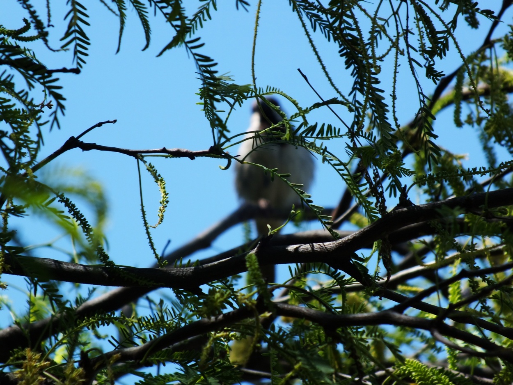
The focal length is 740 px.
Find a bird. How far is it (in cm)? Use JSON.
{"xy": [272, 160], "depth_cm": 52.0}
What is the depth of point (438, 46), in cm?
23.0
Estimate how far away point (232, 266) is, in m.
0.232
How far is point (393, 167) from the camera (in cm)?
22.8
